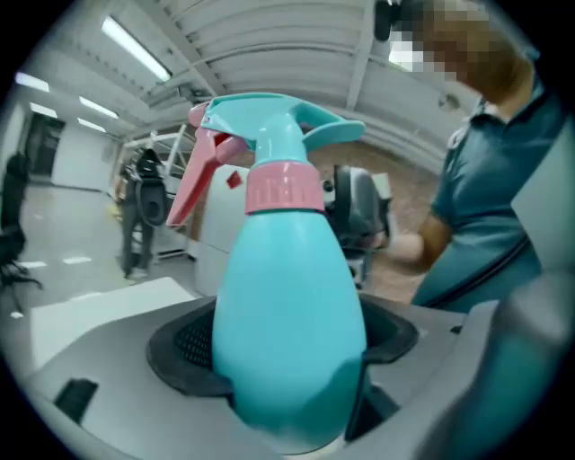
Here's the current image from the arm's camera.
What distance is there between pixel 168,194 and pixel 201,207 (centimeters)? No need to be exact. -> 55 centimeters
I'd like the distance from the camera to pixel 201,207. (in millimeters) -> 1983 millimeters
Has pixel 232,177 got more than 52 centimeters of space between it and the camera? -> yes
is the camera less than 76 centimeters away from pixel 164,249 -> no
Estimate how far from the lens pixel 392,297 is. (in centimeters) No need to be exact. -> 148 centimeters
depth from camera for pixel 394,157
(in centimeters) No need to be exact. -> 146 centimeters
